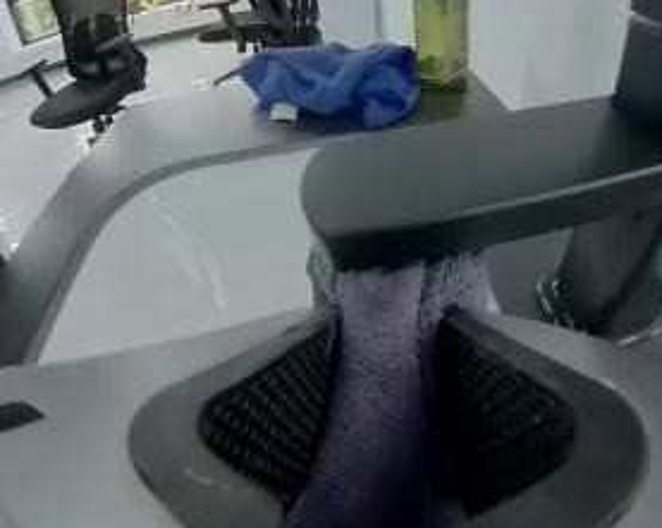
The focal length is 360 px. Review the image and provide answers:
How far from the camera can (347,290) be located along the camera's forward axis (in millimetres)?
111

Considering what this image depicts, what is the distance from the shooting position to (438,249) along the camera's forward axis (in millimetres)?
97

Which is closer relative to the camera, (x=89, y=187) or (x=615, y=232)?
(x=615, y=232)

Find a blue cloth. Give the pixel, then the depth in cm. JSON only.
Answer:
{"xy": [333, 80], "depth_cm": 32.4}

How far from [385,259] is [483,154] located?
0.135 feet

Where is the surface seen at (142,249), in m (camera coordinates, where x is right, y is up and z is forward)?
(-0.155, 0.005, 0.294)

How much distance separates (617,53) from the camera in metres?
0.220

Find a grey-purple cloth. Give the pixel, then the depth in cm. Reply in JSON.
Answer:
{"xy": [376, 450], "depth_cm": 11.5}

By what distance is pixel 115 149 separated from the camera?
1.282 feet

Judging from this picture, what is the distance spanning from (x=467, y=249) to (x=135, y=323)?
236mm

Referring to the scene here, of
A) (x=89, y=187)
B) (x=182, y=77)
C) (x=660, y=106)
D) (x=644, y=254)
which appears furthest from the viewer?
(x=182, y=77)

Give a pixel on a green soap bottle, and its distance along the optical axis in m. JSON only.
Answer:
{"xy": [445, 22], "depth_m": 0.283}

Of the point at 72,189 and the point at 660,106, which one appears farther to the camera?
the point at 72,189

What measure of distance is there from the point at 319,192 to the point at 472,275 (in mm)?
55

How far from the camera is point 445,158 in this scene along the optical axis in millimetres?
91

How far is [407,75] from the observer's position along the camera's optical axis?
0.335 meters

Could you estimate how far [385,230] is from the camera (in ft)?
0.290

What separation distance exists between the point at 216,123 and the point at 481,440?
39.5 cm

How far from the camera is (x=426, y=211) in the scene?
8.2 cm

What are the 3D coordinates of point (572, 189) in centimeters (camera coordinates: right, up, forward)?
(5.8, 1.5, 7.4)
